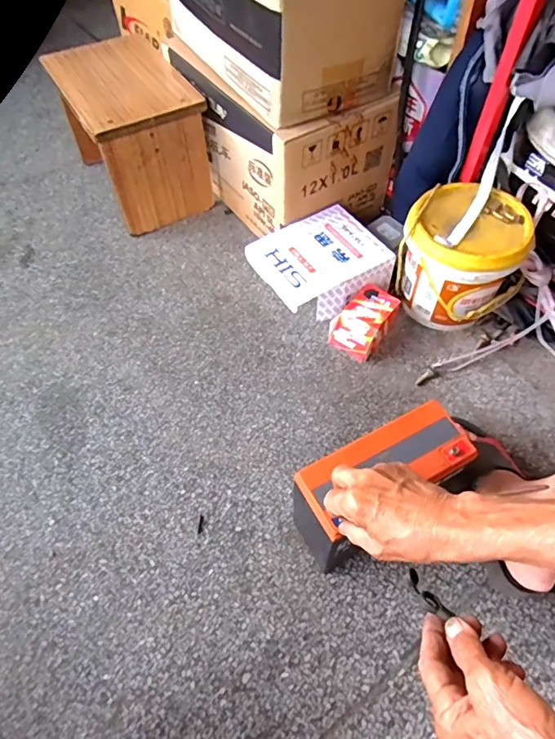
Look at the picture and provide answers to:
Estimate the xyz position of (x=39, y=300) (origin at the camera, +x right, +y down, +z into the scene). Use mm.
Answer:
(-416, -121, 861)

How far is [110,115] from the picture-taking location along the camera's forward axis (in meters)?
0.781

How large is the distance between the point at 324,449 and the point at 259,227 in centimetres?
44.1

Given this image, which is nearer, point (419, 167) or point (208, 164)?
point (419, 167)

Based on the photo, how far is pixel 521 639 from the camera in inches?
22.17

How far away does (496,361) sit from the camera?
2.548 feet

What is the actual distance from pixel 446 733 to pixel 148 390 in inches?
22.74

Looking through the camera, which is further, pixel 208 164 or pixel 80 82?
pixel 208 164

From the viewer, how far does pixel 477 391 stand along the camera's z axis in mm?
752

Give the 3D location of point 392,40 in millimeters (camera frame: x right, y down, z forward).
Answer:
(168, -479, 716)

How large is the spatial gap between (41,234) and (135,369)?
0.390 meters

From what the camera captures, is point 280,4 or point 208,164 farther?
point 208,164

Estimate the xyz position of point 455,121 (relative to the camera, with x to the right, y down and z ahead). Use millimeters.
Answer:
(259, -360, 715)

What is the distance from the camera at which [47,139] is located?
1.130 metres

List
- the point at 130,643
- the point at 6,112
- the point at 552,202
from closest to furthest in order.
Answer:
1. the point at 130,643
2. the point at 552,202
3. the point at 6,112

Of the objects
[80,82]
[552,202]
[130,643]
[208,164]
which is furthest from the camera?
[208,164]

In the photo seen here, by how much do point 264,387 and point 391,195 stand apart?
454 mm

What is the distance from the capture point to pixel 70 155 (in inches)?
43.08

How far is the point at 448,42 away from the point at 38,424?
2.689ft

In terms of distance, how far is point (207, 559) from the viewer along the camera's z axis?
2.026 feet

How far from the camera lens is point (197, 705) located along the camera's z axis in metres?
0.533

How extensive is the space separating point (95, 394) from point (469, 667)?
2.022 feet

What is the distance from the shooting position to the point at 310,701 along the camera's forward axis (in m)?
0.533
